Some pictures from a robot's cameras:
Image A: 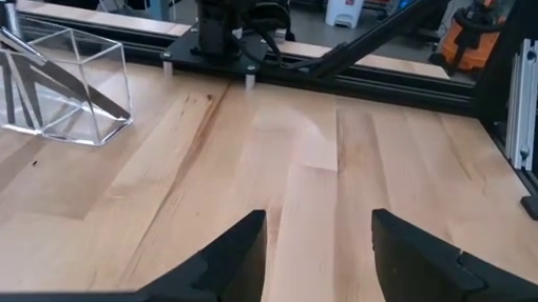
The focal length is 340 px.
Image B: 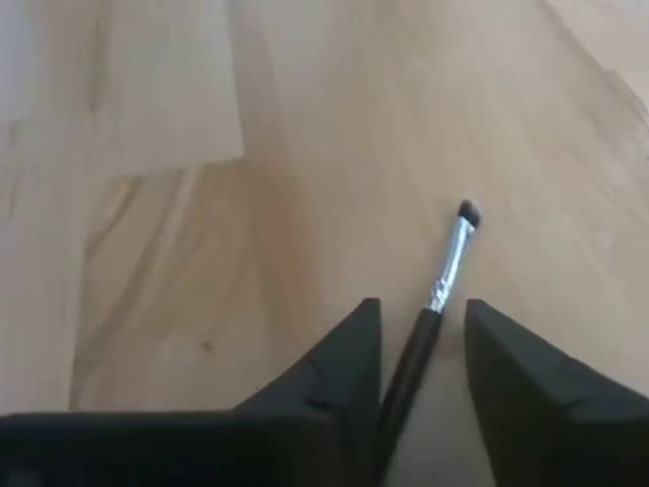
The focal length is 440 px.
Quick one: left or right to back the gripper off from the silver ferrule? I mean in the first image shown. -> right
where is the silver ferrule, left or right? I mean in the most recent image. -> right
